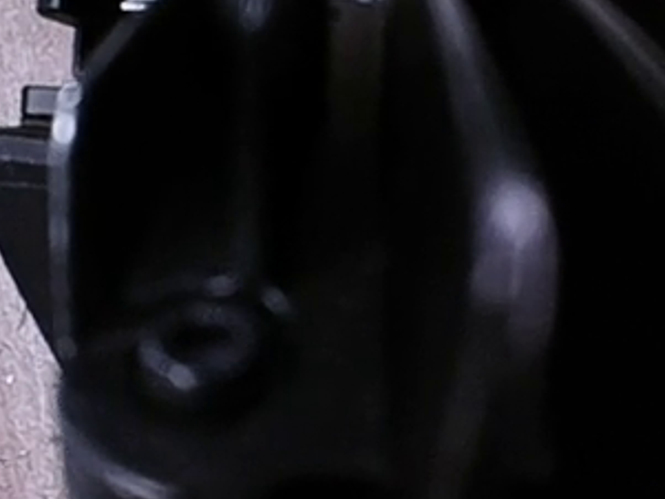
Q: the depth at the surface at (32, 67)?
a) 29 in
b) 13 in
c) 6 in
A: c
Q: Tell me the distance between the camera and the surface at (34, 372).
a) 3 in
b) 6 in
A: b
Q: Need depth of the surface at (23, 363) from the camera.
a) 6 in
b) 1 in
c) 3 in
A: a
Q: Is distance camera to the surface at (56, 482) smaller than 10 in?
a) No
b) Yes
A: b
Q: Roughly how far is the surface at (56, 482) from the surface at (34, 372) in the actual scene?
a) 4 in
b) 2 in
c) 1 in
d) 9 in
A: c
